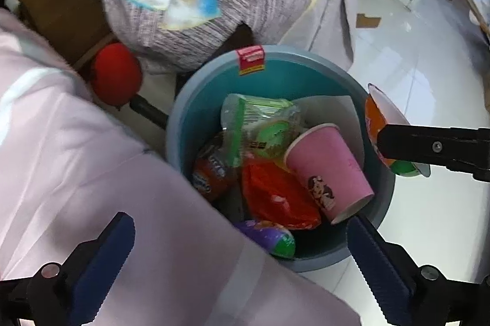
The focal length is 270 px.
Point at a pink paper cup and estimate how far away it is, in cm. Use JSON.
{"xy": [327, 172], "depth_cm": 24.4}
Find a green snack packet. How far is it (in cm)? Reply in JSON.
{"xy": [259, 126], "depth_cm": 28.8}
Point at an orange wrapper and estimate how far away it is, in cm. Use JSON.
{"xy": [277, 195], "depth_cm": 24.6}
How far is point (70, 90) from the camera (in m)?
0.155
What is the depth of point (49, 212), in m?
0.118
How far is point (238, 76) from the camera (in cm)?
29.7
